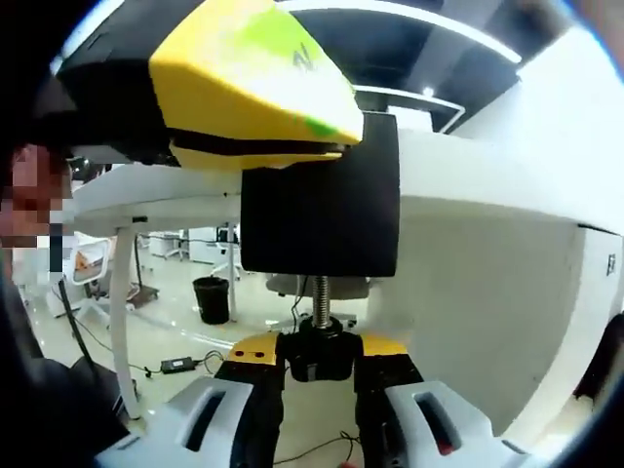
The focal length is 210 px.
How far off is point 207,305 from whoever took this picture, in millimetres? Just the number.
1168
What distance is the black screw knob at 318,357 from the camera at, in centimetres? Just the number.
8.3
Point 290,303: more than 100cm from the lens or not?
yes
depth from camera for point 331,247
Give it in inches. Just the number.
2.4
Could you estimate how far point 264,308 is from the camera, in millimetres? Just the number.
1549
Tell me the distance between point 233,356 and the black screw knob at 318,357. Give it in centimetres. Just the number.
3.9
